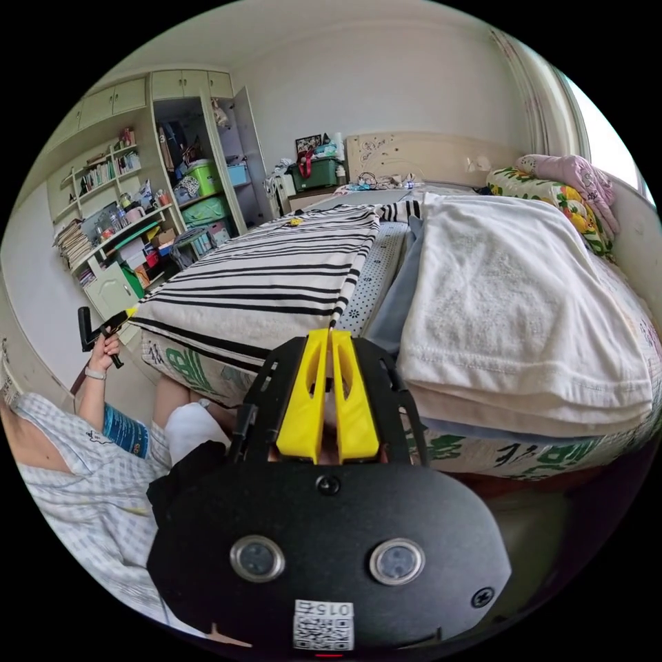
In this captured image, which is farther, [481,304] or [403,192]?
[403,192]

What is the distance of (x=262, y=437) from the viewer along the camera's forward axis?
6.1cm

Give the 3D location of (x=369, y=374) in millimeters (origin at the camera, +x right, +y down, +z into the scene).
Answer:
(17, 18, 85)

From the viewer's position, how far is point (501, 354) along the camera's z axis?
97 millimetres

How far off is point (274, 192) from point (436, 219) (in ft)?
6.927

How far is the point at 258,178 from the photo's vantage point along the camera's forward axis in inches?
76.06

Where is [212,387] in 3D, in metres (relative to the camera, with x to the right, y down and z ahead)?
(-0.235, 0.105, 0.333)

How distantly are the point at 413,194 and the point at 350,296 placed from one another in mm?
1178

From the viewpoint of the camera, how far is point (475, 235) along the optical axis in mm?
163

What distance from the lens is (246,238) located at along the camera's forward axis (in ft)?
1.753

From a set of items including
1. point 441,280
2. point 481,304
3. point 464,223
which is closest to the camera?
point 481,304

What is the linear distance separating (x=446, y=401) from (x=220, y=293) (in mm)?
321

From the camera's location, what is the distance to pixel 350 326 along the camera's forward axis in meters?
0.194

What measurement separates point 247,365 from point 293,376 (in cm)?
17.9

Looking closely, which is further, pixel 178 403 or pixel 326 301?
pixel 178 403

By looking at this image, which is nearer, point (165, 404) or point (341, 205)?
point (165, 404)

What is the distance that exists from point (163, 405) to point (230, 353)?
0.333 m

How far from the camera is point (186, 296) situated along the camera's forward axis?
0.298 meters

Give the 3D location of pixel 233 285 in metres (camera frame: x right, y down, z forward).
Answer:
(-0.156, -0.077, 0.279)

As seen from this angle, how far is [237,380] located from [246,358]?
0.083 m

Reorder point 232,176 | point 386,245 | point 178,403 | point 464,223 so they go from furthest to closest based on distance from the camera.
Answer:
point 232,176, point 178,403, point 386,245, point 464,223

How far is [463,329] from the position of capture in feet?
0.382

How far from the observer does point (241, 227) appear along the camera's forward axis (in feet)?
6.378
